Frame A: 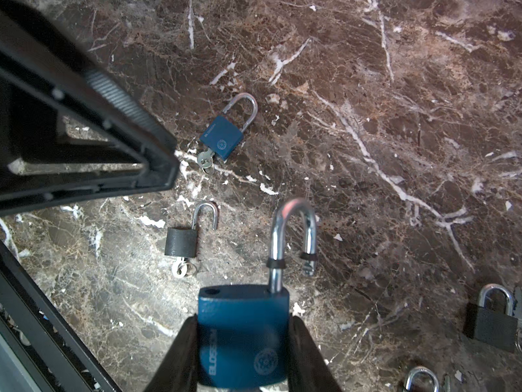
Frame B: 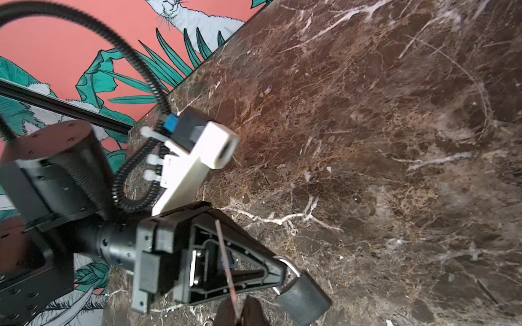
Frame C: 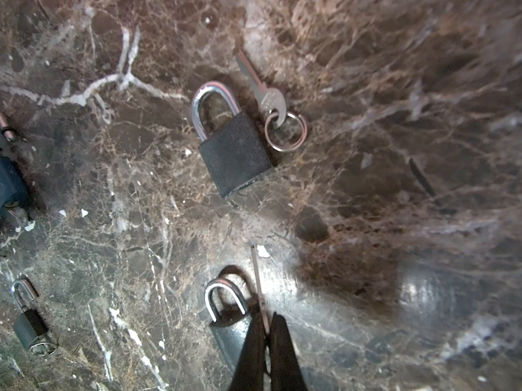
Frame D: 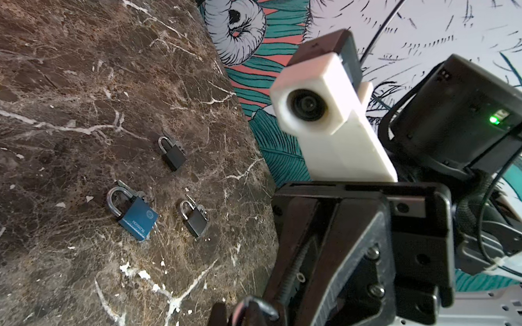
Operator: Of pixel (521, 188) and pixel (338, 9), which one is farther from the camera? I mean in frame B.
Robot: pixel (338, 9)
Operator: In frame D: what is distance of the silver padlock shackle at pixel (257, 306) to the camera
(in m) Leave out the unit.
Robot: 0.088
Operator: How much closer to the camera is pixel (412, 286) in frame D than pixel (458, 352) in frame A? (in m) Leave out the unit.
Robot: 0.064
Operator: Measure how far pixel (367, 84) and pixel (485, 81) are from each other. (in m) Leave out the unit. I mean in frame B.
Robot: 0.103
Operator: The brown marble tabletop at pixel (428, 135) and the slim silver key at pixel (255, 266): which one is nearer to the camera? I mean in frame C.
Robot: brown marble tabletop
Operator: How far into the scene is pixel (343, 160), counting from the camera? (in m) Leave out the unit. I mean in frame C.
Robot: 0.097
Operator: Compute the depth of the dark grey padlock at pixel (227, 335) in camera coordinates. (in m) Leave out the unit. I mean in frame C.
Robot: 0.121
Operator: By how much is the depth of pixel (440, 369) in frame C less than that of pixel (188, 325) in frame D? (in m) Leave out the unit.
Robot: 0.215
